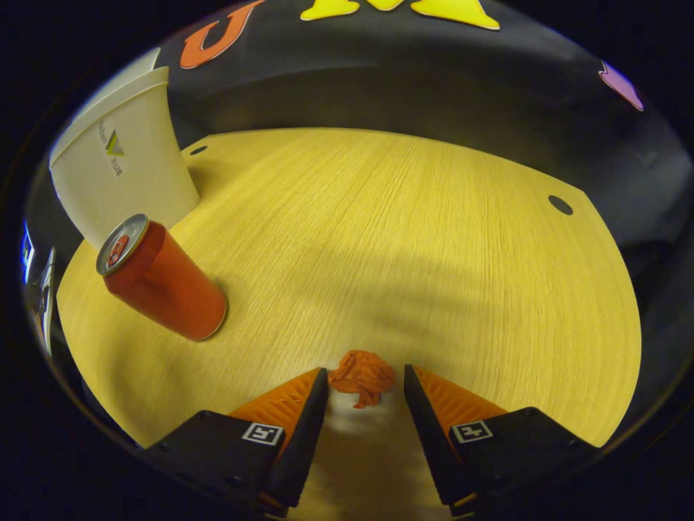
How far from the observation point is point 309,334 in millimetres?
165

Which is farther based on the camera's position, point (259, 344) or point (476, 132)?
point (476, 132)

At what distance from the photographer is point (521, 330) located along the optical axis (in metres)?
0.147

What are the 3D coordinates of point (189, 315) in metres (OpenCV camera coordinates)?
(-0.115, 0.044, 0.135)

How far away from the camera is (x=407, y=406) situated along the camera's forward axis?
0.124 meters

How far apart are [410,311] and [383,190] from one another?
17.7cm

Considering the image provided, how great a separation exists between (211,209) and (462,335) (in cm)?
33.8

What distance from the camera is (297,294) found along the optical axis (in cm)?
18.8

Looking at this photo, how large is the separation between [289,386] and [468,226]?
23.9cm

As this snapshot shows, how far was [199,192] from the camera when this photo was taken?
0.316m

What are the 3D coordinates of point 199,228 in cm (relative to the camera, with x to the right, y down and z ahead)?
(-19.2, -4.8, 25.4)

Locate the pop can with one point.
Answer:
(163,281)

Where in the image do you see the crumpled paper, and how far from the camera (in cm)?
(361, 376), 13.1 cm

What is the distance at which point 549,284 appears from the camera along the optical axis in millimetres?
171

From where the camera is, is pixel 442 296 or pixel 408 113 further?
pixel 408 113

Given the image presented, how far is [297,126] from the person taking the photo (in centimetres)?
47.3

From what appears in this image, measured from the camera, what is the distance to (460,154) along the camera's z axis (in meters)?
0.353

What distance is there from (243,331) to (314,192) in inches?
7.90

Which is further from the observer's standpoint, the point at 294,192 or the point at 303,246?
the point at 294,192
